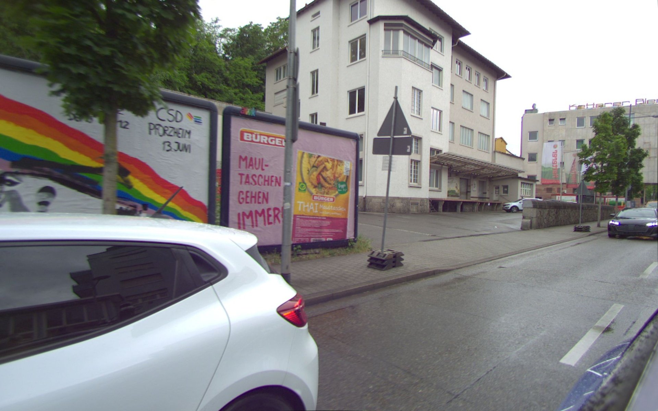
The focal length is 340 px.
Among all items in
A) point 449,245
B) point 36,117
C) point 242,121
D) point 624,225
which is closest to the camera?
point 36,117

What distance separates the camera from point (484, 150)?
43.1 m

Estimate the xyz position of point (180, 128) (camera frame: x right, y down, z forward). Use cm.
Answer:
(-255, -124, 604)

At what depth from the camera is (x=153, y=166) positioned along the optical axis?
5778 millimetres

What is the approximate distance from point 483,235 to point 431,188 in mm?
18277

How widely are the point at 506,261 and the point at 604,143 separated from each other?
1885 centimetres

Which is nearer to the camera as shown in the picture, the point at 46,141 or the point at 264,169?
the point at 46,141

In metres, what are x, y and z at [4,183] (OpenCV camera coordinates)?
(-4.24, -0.23, 4.52)

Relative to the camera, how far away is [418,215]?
75.1ft

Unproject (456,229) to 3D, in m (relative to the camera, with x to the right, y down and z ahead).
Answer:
(6.13, 1.24, 15.83)

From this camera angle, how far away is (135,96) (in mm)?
3874

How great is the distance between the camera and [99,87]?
11.5 feet

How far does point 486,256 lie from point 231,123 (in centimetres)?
747

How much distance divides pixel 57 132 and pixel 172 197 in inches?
71.8

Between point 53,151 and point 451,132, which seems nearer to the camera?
point 53,151

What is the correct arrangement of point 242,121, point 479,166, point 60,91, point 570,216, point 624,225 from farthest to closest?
1. point 479,166
2. point 570,216
3. point 624,225
4. point 242,121
5. point 60,91

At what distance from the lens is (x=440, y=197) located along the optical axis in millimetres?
30241

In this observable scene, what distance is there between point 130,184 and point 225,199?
1639 millimetres

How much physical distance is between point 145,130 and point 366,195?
21731mm

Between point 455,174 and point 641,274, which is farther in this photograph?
point 455,174

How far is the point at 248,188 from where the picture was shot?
6.97 metres

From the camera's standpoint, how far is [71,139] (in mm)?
5015

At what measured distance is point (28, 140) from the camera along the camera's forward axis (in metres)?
4.71
